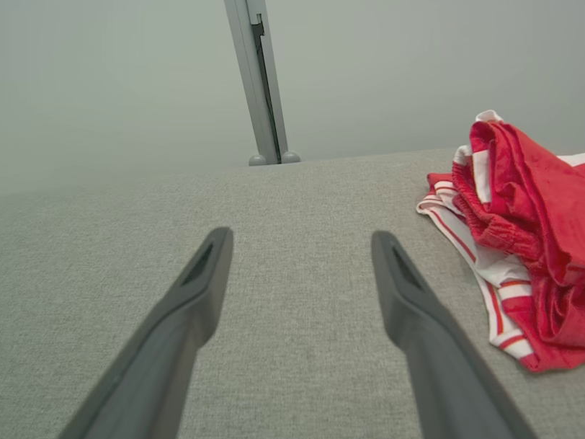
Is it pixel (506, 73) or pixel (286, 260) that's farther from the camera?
Pixel (506, 73)
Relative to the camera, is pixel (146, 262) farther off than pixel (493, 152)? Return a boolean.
True
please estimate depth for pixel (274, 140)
Approx. 738 millimetres
